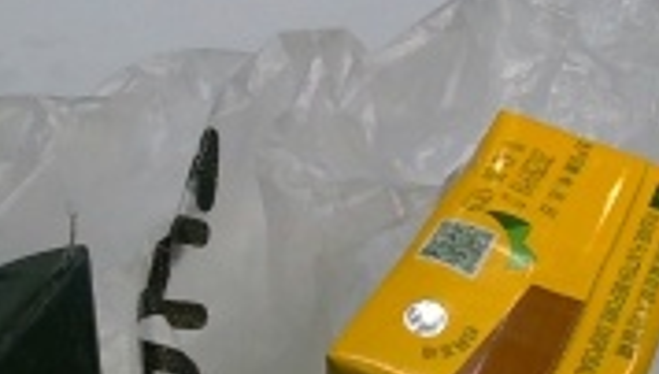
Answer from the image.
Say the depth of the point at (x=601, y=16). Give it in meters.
0.24 meters
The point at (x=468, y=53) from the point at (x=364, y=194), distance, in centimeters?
6 centimeters
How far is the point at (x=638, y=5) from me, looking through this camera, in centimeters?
24 centimeters
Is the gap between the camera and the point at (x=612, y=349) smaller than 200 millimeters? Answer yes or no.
yes
